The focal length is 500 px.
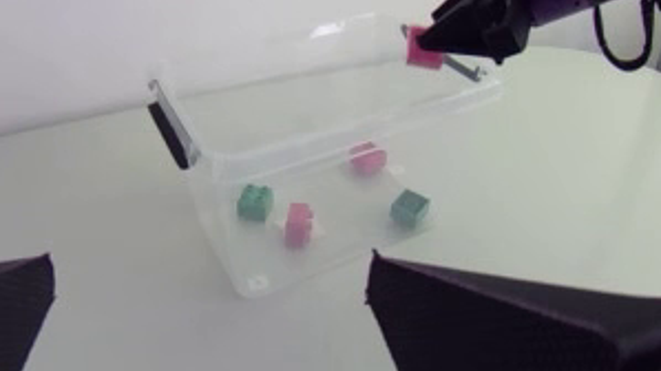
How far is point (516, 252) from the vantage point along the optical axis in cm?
50.7

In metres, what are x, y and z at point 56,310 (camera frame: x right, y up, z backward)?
(-0.250, -0.124, -0.410)

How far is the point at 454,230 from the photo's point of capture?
1.740 feet

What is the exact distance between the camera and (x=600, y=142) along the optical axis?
67.8cm

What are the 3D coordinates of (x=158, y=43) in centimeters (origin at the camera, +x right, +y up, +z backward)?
(-24.4, 20.6, -66.9)

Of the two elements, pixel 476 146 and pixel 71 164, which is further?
pixel 476 146

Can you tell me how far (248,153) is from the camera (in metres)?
0.323

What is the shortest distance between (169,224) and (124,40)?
30.3 cm

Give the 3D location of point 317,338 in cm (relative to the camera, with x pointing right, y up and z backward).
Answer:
(-0.7, -13.2, -41.9)

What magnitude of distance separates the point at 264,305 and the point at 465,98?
0.250m

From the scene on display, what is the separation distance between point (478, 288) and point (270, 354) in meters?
0.357

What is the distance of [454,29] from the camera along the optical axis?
0.441 meters

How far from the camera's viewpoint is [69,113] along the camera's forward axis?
0.670 metres

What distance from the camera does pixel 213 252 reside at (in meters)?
0.487

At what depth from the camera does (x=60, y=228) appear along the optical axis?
494mm

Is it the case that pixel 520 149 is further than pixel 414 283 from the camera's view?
Yes

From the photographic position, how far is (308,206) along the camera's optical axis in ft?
1.351

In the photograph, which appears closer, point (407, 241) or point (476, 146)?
point (407, 241)

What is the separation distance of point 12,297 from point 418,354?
0.076 m

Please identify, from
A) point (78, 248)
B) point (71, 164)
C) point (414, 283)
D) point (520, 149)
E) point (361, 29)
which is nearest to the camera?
point (414, 283)

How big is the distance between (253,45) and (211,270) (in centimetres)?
22.4

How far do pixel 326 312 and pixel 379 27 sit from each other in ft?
1.008

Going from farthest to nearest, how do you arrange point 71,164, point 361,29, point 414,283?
point 71,164 > point 361,29 > point 414,283
